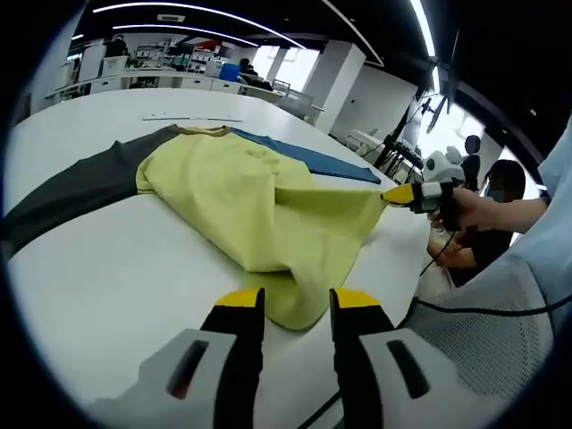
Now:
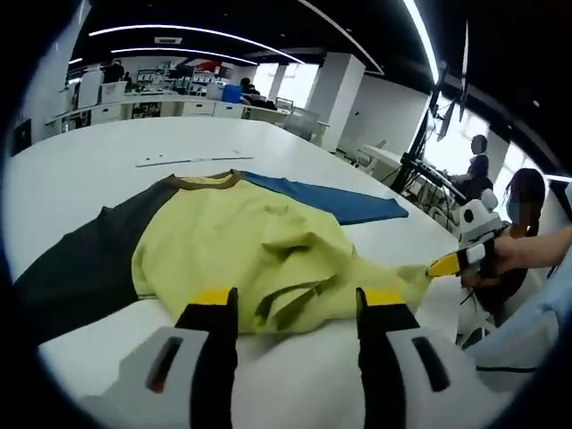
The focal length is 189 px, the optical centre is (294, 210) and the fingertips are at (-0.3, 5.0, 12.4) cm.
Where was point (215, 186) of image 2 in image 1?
[209, 134]
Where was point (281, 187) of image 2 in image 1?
[263, 141]
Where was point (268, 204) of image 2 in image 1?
[249, 149]
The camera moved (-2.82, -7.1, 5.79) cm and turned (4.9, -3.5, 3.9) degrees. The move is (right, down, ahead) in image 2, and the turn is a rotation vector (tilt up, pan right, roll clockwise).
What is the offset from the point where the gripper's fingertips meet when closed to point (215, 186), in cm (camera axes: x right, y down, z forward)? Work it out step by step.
In image 1: (209, 134)
Lens distortion: too large to triangulate
Depth ≈ 29.1 cm
Right of the camera ≈ -13.1 cm
Down from the camera ≈ -3.9 cm
Offset = (right, down, depth) − fingertips = (-13.1, -3.9, 29.1) − (-0.3, 5.0, 12.4) = (-12.8, -8.9, 16.7) cm
Between the fingers? no
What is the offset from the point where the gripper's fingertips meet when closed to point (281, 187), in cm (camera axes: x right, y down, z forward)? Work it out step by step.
In image 1: (263, 141)
Lens distortion: too large to triangulate
Depth ≈ 36.1 cm
Right of the camera ≈ -2.7 cm
Down from the camera ≈ -4.4 cm
Offset = (right, down, depth) − fingertips = (-2.7, -4.4, 36.1) − (-0.3, 5.0, 12.4) = (-2.4, -9.4, 23.7) cm
Between the fingers? no
